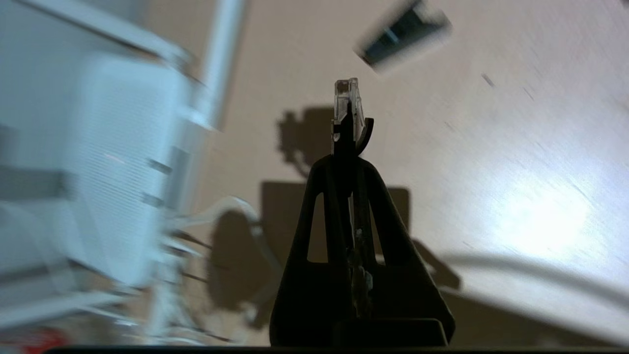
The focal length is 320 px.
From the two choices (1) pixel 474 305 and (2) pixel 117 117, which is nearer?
(1) pixel 474 305

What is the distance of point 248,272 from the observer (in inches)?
10.54

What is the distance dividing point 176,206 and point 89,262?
0.099 metres

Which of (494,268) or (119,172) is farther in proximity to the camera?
(119,172)

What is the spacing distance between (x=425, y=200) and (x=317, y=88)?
115 millimetres

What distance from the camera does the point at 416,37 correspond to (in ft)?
0.723

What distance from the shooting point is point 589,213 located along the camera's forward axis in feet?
0.618

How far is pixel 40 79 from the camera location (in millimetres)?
288

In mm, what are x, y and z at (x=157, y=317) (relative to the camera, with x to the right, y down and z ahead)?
(-148, 128, 299)

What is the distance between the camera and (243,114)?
0.267 meters

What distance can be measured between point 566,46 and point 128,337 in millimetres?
429

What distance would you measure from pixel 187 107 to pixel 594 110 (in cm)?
29.2

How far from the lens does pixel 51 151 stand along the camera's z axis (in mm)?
304

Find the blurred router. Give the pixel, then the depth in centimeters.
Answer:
(113,162), 28.0 centimeters

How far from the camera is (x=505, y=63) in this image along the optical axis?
7.96 inches

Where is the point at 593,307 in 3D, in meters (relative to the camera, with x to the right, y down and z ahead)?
(0.167, 0.075, 0.188)

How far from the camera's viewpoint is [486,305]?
0.207 metres
